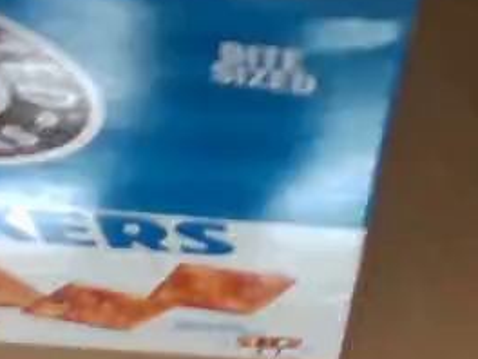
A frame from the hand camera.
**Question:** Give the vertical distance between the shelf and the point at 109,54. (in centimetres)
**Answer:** About 19.2 centimetres.

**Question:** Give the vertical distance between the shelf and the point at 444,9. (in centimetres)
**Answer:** About 0.0 centimetres.

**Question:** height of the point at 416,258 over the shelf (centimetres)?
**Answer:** About 0.0 centimetres.

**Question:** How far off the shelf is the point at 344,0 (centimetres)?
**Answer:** About 21.1 centimetres.

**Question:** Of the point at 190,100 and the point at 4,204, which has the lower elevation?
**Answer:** The point at 4,204.

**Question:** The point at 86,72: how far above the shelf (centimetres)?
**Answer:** About 18.6 centimetres.

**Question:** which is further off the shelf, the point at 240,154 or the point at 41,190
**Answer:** The point at 240,154.

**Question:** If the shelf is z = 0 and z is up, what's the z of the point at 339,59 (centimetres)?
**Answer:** About 19.9 centimetres.

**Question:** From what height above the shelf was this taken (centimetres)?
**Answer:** About 32.3 centimetres.

